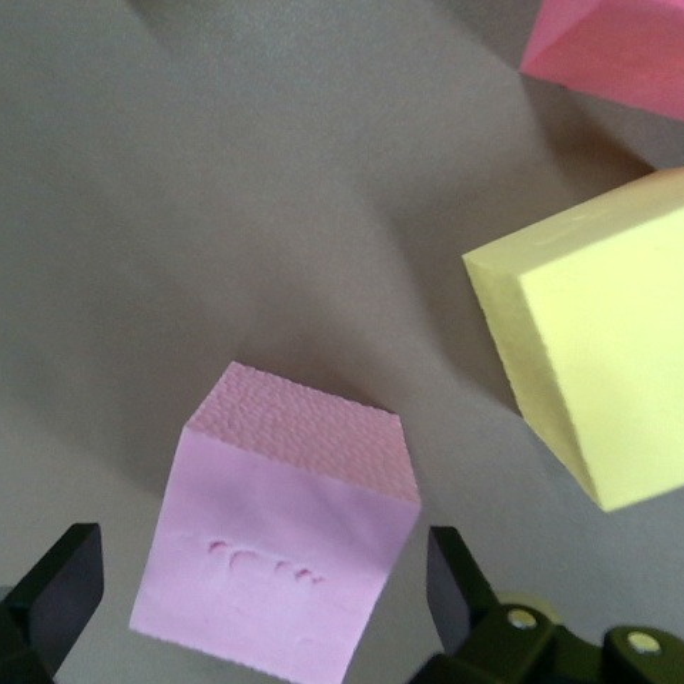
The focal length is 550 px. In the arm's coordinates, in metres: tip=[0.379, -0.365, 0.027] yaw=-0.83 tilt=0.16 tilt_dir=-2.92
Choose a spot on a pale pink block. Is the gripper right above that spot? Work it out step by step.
Pale pink block: at (287, 519)
Going straight down, the gripper lands at: (264, 556)
Gap right in the image ≈ 0.009 m
Gap up in the image ≈ 0.025 m
Image right, in the arm's axes = (cos(yaw), sin(yaw)) = (cos(-0.83), sin(-0.83)) = (0.675, -0.738)
Image up, in the arm's axes = (-sin(yaw), cos(yaw)) = (0.738, 0.675)
Move = gap right × image right + gap up × image up = 0.009 × (0.675, -0.738) + 0.025 × (0.738, 0.675) = (0.025, 0.010) m
Goal = tip + move = (0.379, -0.365) + (0.025, 0.010) = (0.404, -0.355) m
Distance to move = √(0.025² + 0.010²) = 0.027 m
Lined up (within 0.02 m)? 0.027 ≥ 0.02, so no
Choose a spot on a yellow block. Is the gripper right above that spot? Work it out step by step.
Yellow block: at (616, 299)
Going straight down, the gripper lands at: (264, 556)
Gap right in the image ≈ 0.080 m
Gap up in the image ≈ 0.080 m
Image right, in the arm's axes = (cos(yaw), sin(yaw)) = (cos(-0.83), sin(-0.83)) = (0.675, -0.738)
Image up, in the arm's axes = (-sin(yaw), cos(yaw)) = (0.738, 0.675)
Move = gap right × image right + gap up × image up = 0.080 × (0.675, -0.738) + 0.080 × (0.738, 0.675) = (0.113, -0.005) m
Goal = tip + move = (0.379, -0.365) + (0.113, -0.005) = (0.492, -0.370) m
Distance to move = √(0.113² + (-0.005)²) = 0.113 m
Lined up (within 0.02 m)? 0.113 ≥ 0.02, so no
